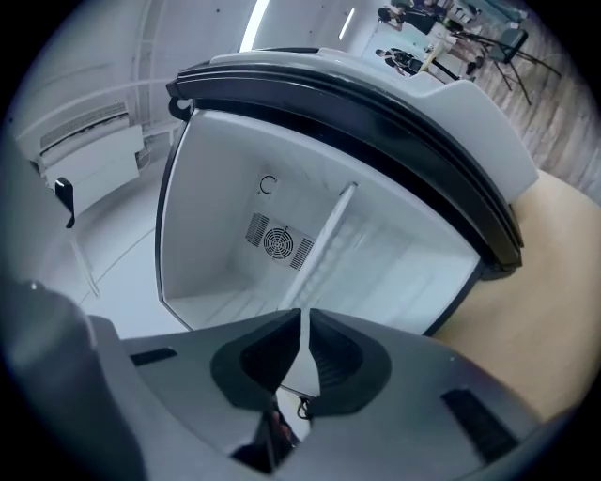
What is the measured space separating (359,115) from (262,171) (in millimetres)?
286

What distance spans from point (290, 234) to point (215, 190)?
19.2 cm

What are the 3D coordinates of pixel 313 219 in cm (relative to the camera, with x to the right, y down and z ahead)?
(2.5, -5.0, 32.9)

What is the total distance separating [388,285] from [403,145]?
29.3 centimetres

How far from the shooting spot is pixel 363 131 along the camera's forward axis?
9.0 cm

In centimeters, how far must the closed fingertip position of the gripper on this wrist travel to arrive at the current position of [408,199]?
15.1

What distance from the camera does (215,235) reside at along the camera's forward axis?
0.966 ft

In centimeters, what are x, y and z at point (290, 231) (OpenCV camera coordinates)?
(-2.9, -2.2, 34.5)

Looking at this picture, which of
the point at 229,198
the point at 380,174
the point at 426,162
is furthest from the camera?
the point at 229,198

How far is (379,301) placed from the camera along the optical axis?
292 millimetres

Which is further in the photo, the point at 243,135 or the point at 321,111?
the point at 243,135

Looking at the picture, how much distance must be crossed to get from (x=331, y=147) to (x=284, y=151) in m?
0.070

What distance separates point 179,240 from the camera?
0.655 ft

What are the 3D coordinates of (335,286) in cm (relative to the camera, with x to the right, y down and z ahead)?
(8.4, 11.5, 34.6)

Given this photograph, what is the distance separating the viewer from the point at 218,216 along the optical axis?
275 millimetres

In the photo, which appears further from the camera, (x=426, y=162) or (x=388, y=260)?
(x=388, y=260)

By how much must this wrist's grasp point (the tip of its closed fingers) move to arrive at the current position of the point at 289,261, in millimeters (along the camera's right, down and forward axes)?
(-26, 1, 256)

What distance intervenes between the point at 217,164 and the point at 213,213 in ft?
0.321

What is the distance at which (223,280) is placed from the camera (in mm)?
358

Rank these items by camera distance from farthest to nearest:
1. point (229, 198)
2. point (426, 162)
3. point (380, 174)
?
point (229, 198) → point (380, 174) → point (426, 162)

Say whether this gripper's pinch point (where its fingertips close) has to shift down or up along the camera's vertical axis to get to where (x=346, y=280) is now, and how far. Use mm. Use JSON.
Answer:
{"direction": "down", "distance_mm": 45}

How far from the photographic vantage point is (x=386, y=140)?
0.283 ft

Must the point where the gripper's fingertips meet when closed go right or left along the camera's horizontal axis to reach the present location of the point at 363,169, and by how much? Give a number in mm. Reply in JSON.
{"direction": "right", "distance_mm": 68}

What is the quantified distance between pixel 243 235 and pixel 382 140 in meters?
0.365

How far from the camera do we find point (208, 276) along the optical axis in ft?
1.055

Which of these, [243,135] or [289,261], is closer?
[243,135]

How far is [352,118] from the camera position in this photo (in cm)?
8.6
